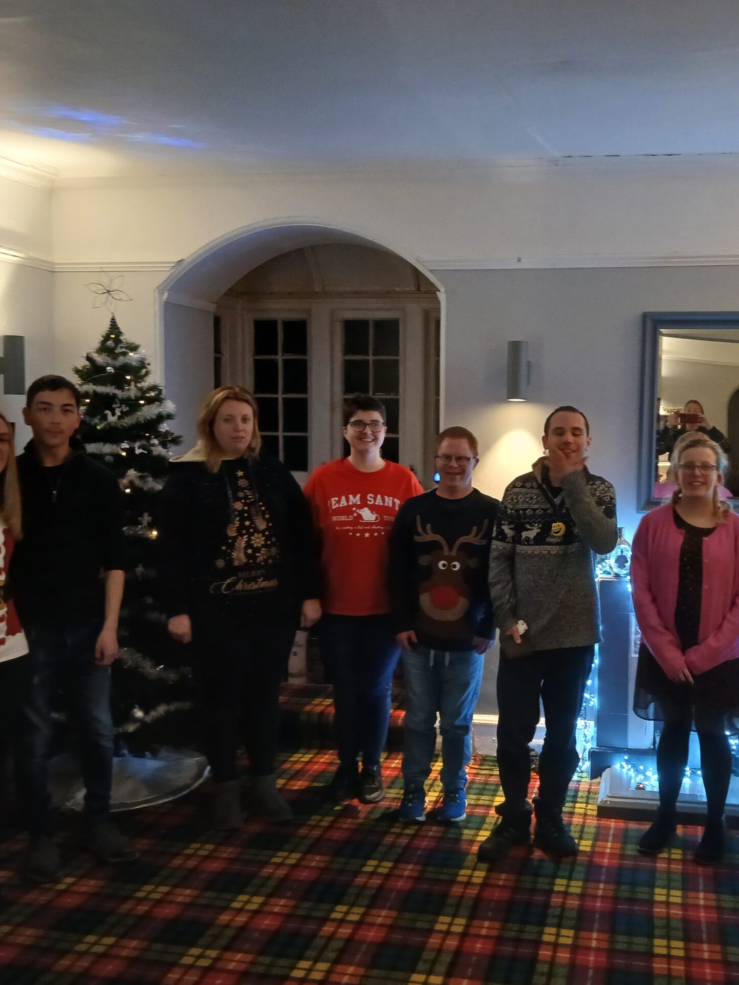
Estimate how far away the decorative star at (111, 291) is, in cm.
398.6
